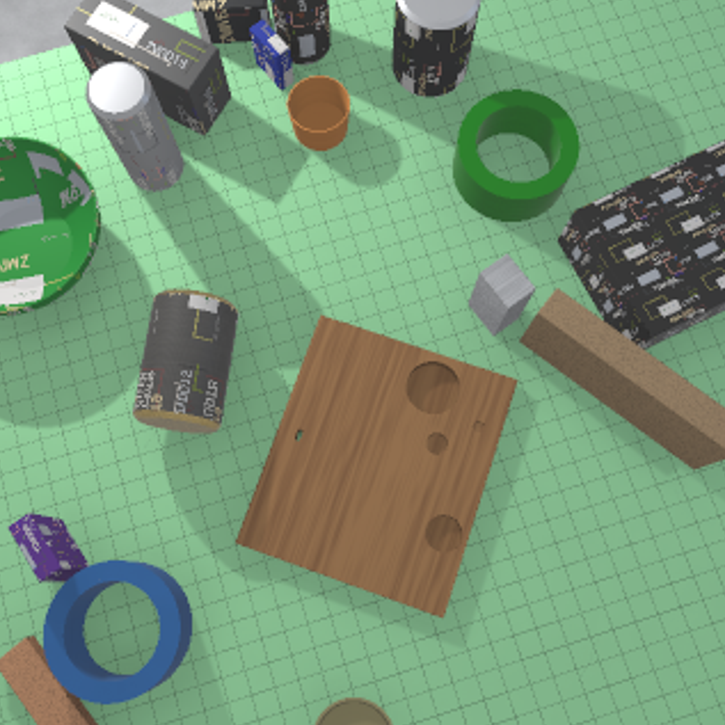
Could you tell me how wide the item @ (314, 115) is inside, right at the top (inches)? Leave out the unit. 2
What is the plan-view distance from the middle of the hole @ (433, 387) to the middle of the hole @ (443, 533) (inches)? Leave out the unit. 5
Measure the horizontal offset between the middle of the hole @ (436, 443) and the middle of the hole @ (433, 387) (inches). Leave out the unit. 2
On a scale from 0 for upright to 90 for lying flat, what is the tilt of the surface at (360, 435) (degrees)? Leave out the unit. 90
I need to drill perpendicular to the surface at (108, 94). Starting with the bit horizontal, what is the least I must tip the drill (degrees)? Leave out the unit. 90
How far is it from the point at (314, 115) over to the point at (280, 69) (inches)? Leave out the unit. 2
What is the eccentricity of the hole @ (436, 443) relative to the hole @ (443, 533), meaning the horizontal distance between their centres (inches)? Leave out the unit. 3
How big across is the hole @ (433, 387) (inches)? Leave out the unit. 2
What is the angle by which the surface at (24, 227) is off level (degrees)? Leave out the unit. 0
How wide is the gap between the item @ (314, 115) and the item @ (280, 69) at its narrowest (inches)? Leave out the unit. 1
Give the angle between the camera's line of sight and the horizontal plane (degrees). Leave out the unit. 75
